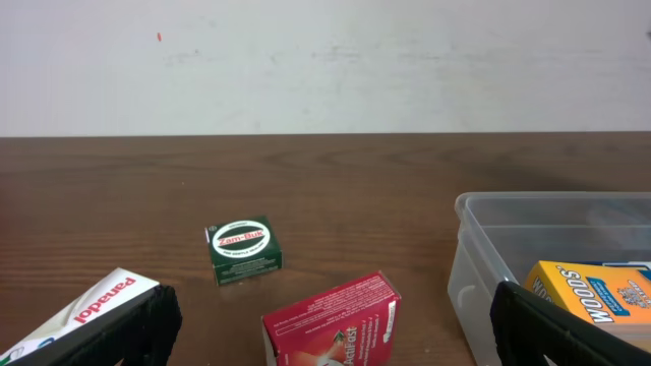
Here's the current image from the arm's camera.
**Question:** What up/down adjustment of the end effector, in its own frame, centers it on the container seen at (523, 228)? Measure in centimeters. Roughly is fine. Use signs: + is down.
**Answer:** +9

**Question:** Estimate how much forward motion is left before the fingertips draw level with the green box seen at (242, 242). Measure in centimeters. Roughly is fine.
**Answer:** 19

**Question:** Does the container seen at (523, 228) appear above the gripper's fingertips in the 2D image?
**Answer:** yes

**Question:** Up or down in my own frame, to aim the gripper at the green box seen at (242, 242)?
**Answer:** down

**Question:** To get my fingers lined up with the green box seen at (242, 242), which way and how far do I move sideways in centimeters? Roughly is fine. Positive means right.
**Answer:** -8

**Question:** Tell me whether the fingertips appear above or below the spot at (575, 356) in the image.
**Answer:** above

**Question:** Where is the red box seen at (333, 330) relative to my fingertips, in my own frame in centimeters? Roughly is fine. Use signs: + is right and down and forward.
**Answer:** (+0, +9, +7)

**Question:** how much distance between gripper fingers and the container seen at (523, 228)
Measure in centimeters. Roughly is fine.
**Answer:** 26

